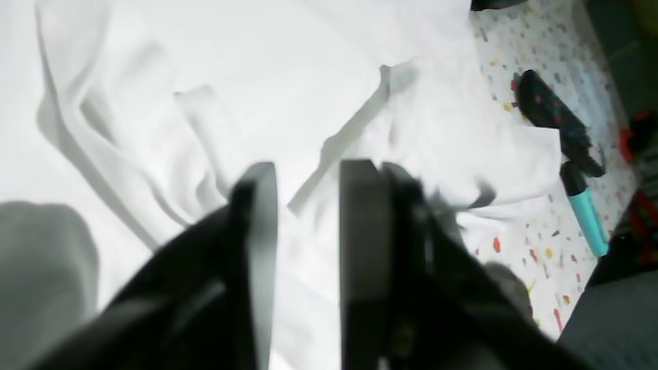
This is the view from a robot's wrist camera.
how far the spot at (32, 234) from the spot at (139, 227)
(Unit: centimetres) A rough figure will do.
~4 cm
Guess how far the spot at (583, 210) is from the lens. (Unit: centimetres) A rough figure will do.
~54 cm
Give the depth of the spot at (139, 227) relative to the camera. (Unit: centimetres) A rough figure will do.
~20 cm
Does the gap between the lens and the spot at (546, 116) exceed 27 cm?
yes
Depth reading at the spot at (525, 279)? (Unit: centimetres) A rough figure will do.
~43 cm
